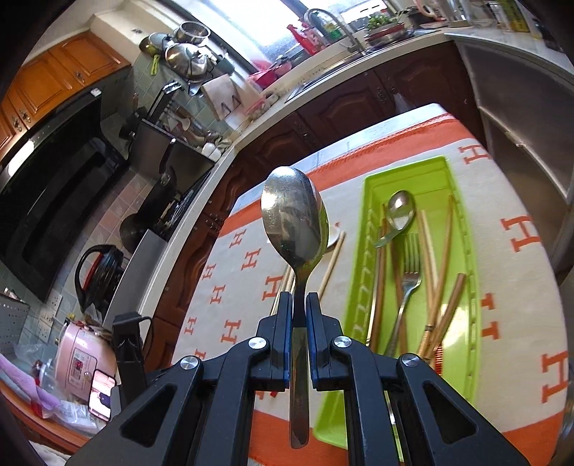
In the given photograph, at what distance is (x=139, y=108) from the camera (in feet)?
2.639

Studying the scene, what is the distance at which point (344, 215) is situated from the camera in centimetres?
33.6

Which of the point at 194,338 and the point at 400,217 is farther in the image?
the point at 194,338

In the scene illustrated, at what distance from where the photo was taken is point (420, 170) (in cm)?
23.8

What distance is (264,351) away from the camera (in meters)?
0.074

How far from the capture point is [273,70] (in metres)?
1.063

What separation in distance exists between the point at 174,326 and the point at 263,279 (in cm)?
41.1

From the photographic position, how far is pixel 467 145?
240 millimetres

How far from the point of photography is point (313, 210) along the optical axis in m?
0.120

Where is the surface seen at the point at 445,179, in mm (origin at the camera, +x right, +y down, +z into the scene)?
(190, -86, 227)

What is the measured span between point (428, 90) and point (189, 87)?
44.36 inches

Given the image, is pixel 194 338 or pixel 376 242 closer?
pixel 376 242

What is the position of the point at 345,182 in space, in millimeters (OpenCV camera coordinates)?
(88, -116, 384)

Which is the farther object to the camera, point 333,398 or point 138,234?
point 138,234

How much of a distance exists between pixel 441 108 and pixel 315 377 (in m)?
0.537

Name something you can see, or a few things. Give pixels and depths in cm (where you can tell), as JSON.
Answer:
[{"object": "green tray", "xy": [462, 200]}, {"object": "large metal spoon", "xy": [294, 214], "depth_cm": 11.9}, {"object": "fork", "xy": [412, 272], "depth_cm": 21.2}]

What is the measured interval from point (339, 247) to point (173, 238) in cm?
57.2

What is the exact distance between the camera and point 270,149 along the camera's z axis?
0.955 m
